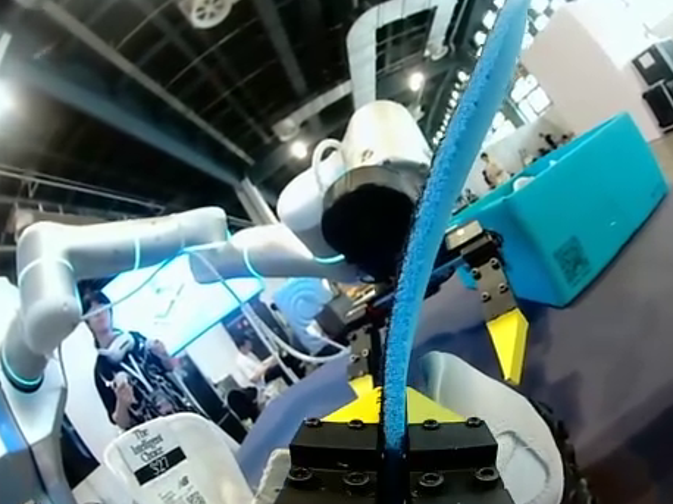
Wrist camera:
How much more distant than the point at (x=495, y=94) is the point at (x=491, y=406)? -> approximately 1.7 inches
What's the range from the camera to the point at (x=542, y=304)? -> approximately 12.3 inches
Give the depth of the point at (x=360, y=11) relative to the camera. -> approximately 171.9 inches
am i right that the point at (x=448, y=332) is further from camera than the point at (x=344, y=207) -> yep
